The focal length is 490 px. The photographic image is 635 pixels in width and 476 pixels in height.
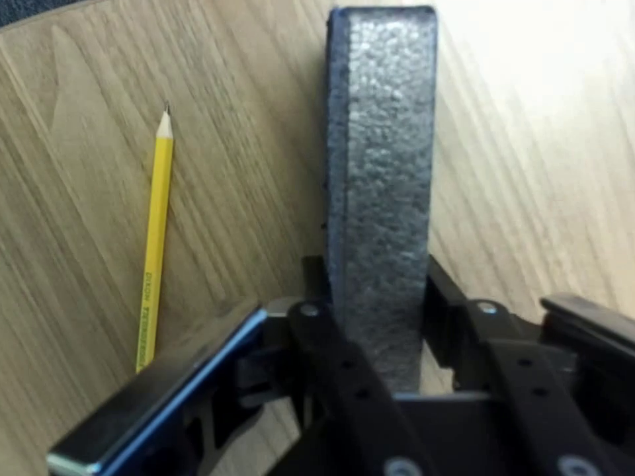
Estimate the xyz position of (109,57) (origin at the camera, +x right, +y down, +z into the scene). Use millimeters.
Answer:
(-86, -74, 196)

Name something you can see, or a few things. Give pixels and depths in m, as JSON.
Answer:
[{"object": "yellow pencil", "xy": [155, 244], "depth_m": 0.207}]

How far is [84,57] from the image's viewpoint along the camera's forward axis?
196mm

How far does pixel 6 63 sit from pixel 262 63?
0.108m

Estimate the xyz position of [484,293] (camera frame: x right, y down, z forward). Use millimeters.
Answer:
(70, 23, 209)

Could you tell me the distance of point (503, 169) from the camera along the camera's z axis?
0.647ft

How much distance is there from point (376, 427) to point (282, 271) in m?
0.136

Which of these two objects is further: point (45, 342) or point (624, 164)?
point (45, 342)

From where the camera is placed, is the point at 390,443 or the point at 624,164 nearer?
the point at 390,443

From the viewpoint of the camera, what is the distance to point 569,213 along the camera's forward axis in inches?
7.86

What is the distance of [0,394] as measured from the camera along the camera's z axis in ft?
0.745

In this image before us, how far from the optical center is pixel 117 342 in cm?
22.0

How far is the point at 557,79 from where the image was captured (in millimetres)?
188

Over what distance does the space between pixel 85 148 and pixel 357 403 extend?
17.2 centimetres

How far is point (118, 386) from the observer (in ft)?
0.736

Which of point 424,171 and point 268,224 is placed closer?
point 424,171

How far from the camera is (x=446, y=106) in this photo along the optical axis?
0.193 m
